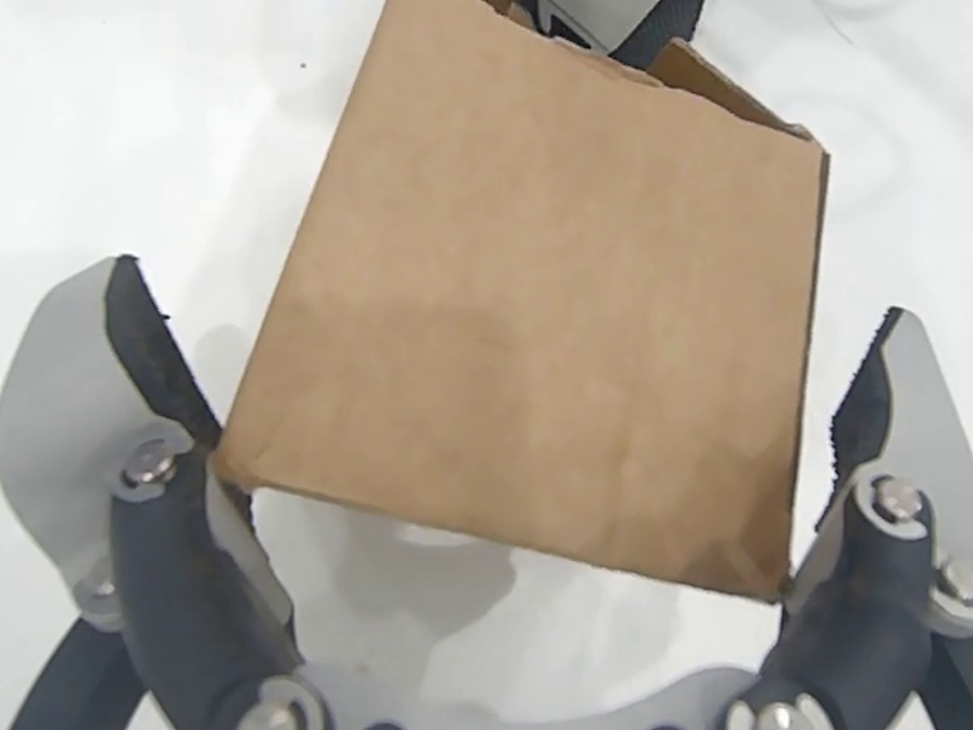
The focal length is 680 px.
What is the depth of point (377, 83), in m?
0.10
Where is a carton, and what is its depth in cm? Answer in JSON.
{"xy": [543, 313], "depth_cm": 9.9}
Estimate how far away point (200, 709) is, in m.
0.06
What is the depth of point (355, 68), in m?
0.19
